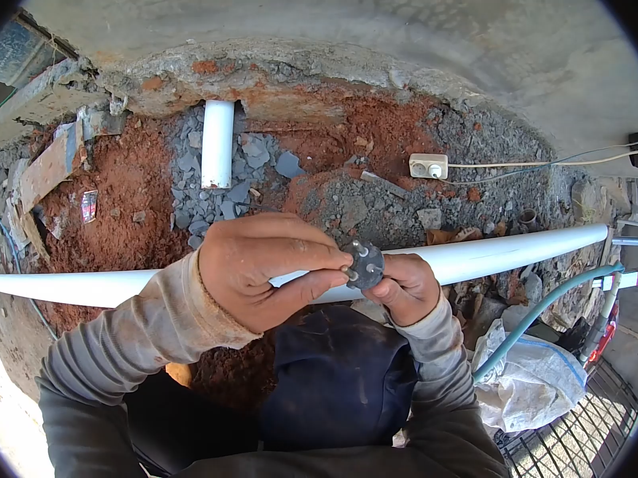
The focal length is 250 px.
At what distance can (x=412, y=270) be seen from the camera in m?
0.21

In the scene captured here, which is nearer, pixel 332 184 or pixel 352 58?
pixel 352 58

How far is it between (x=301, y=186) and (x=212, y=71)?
0.37m

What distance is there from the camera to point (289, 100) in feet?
1.85

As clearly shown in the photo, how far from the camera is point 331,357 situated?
226 millimetres

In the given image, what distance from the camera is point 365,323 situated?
0.28 metres

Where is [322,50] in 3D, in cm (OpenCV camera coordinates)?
(1.0, -37.5, 38.1)

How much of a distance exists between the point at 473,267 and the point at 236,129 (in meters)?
0.80

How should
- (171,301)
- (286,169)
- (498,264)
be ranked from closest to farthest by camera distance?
(171,301) < (498,264) < (286,169)

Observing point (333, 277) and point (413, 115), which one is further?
point (413, 115)

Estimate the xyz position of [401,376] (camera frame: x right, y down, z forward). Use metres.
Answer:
(0.089, 0.145, 0.220)

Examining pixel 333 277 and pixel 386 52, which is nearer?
pixel 333 277

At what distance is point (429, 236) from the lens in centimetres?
54.8

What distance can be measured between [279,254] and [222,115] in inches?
24.65

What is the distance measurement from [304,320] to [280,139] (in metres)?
0.67

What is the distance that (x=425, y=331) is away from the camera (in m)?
0.23

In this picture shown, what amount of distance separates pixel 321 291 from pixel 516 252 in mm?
622

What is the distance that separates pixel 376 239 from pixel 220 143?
0.49m

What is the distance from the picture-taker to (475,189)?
561 millimetres

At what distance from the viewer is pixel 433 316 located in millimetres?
220

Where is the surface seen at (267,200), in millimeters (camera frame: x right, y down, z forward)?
(-159, -117, 738)

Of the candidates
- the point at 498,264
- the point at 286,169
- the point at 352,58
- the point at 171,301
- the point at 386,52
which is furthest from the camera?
the point at 286,169

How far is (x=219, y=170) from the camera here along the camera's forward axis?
61.6cm
